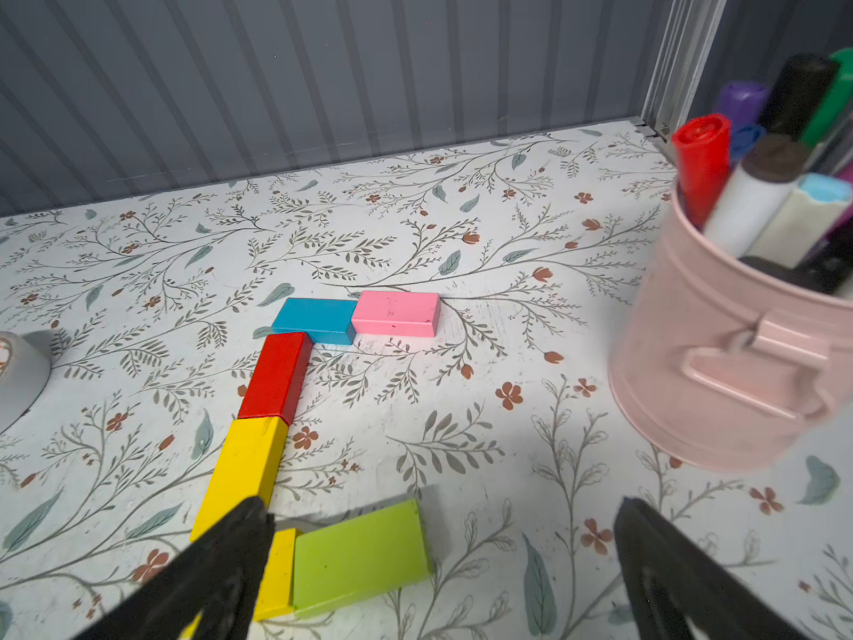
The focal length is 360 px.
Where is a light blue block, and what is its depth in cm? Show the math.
Location: (316, 316)
Edge pixels: (275, 319), (351, 322)
Size in the image = √((351 − 275)² + (322 − 319)²) = 76 px
Real size ≈ 5.8 cm
Distance from the camera = focal length × real size ÷ size in the image = 360 × 5.8 ÷ 76 = 27.5 cm
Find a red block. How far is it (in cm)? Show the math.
Location: (274, 390)
Edge pixels: (265, 417), (288, 333)
Size in the image = √((288 − 265)² + (417 − 333)²) = 87 px
Real size ≈ 5.8 cm
Distance from the camera = focal length × real size ÷ size in the image = 360 × 5.8 ÷ 87 = 24.0 cm
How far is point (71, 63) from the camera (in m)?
0.388
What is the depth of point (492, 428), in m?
0.215
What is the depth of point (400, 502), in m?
0.194
